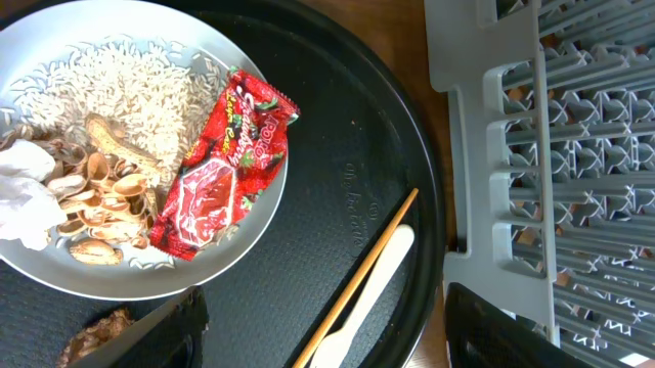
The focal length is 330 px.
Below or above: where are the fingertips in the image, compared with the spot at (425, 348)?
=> Above.
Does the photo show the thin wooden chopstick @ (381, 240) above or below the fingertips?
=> Above.
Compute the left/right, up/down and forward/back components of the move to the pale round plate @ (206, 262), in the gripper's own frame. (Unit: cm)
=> 8.4 centimeters to the left / 7.8 centimeters down / 11.2 centimeters forward.
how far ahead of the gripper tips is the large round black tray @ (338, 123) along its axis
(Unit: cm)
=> About 19.9 centimeters.
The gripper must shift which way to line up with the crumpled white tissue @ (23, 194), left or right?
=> Left.
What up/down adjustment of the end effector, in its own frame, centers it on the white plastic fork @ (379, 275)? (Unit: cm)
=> 12.3 centimeters down.
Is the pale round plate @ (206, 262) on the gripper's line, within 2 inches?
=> No.
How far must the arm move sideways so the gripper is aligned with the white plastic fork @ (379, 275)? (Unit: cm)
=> 4.4 centimeters to the right.
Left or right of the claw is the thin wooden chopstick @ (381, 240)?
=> Right.
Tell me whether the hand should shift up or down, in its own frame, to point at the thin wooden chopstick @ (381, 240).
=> Down.
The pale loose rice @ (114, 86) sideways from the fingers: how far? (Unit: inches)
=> 5.3 inches to the left.
